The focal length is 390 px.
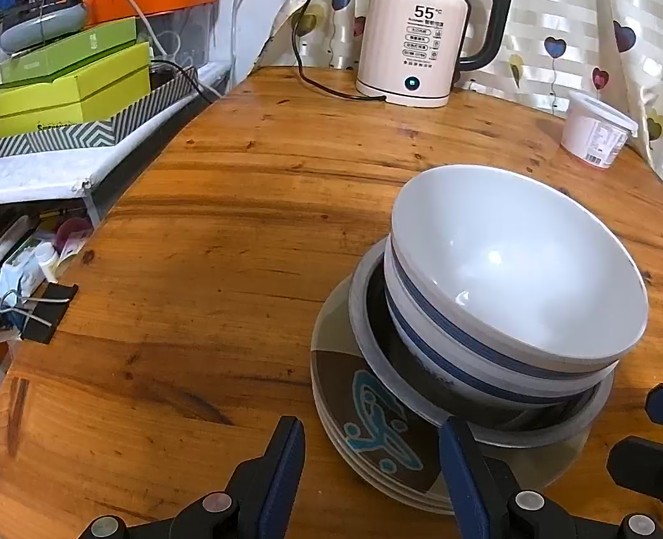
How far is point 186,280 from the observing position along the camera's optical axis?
25.2 centimetres

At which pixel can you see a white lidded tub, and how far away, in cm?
(596,129), 42.9 cm

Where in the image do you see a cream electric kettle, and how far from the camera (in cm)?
(422,50), 46.6 cm

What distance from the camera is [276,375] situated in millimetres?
203

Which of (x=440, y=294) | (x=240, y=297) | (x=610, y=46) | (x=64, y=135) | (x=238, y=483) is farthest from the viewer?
(x=610, y=46)

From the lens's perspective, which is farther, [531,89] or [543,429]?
[531,89]

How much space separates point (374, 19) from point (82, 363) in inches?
20.98

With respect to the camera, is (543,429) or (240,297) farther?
(240,297)

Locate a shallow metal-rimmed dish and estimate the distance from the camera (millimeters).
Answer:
(505,420), 127 millimeters

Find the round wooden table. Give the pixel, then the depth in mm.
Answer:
[220, 259], 267 mm

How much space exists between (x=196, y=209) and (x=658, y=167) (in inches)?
37.14

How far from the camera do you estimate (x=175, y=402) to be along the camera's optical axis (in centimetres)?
18.8

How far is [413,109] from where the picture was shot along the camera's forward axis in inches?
20.32

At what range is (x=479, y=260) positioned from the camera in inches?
7.32

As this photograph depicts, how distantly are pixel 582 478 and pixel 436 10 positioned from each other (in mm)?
538

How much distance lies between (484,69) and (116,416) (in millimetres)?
746

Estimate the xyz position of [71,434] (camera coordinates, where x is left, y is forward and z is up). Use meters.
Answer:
(0.148, 0.166, -0.083)

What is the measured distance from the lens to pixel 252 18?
2.149 ft

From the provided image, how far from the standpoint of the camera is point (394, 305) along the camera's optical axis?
137 millimetres

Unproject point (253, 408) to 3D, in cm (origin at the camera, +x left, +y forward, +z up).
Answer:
(4.1, 18.8, -7.0)

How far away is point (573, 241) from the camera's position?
0.162 meters
